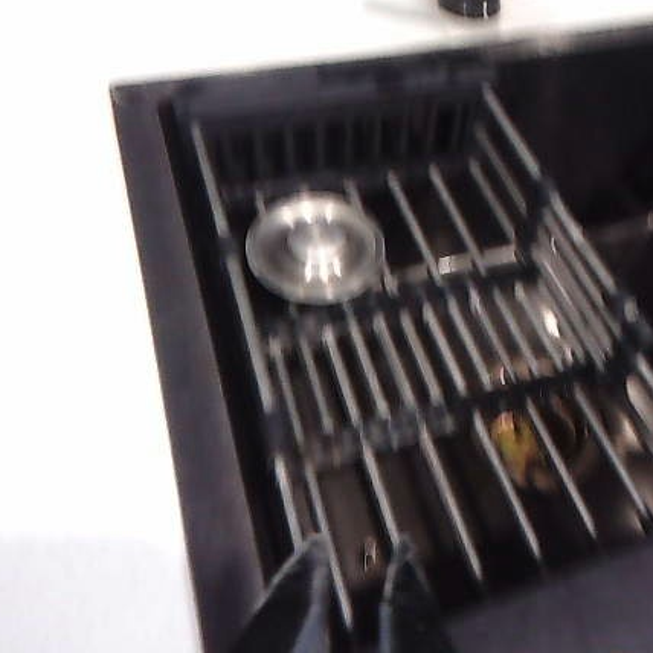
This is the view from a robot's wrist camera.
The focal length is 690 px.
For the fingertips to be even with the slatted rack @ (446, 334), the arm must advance 0.293 m.
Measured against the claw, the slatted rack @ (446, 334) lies right.
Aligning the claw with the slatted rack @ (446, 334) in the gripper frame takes 0.018 m to the right and 0.151 m down.
